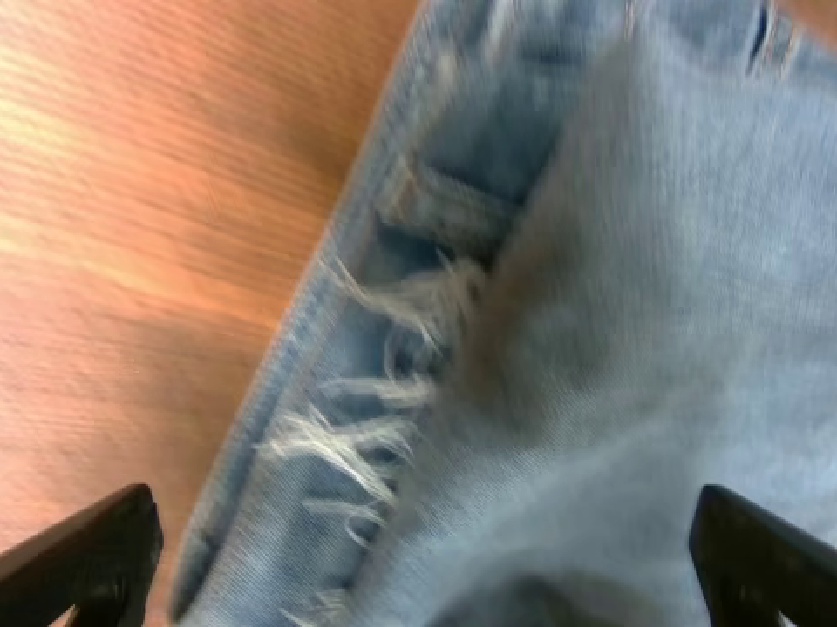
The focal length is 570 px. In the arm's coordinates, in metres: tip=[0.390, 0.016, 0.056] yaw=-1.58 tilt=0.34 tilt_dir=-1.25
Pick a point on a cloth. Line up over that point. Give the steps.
Cloth: pixel (640, 303)
Where the gripper would land: (348, 358)
Error right in the picture ~ 0.086 m
Error up in the picture ~ 0.011 m
Picture right, in the arm's axes = (cos(yaw), sin(yaw)) = (cos(-1.58), sin(-1.58)) = (-0.009, -1.000)
Picture up, in the arm's axes = (-sin(yaw), cos(yaw)) = (1.000, -0.009)
Move = error right * picture right + error up * picture up = 0.086 * (-0.009, -1.000) + 0.011 * (1.000, -0.009) = (0.010, -0.086) m
Goal = tip + move = (0.390, 0.016) + (0.010, -0.086) = (0.400, -0.070) m
Distance to move = sqrt(0.010**2 + (-0.086)**2) = 0.087 m
Lined up before moving (within 0.02 m)? 0.087 >= 0.02, so no
